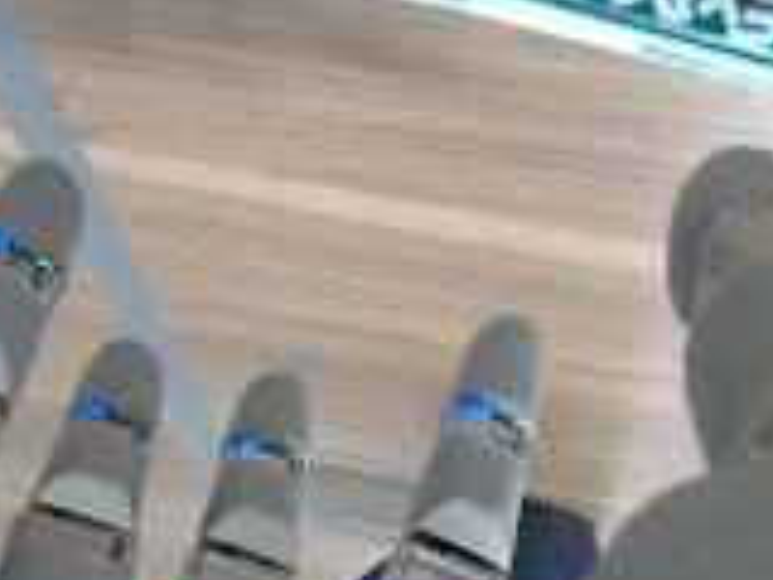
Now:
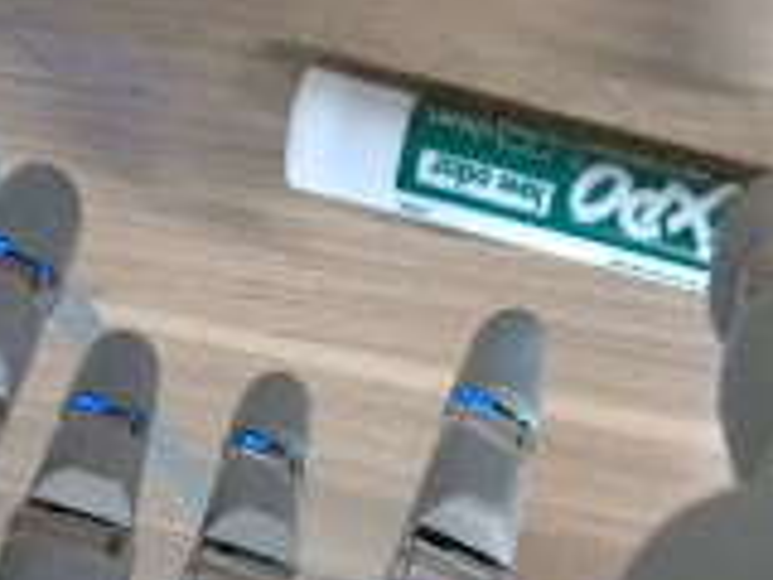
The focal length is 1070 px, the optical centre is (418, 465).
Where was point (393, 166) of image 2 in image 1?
out of view
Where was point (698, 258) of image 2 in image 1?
[725, 42]
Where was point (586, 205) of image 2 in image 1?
out of view
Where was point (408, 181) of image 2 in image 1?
out of view
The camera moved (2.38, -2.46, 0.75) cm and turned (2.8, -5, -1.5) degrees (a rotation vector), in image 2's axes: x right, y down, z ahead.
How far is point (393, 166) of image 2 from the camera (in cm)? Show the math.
In image 1: out of view, so can't triangulate
Estimated depth ≈ 16.9 cm
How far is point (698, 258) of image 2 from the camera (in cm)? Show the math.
In image 1: (725, 42)
Lens distortion: small, but non-square pixels can throw off triangulation
Estimated depth ≈ 16.7 cm
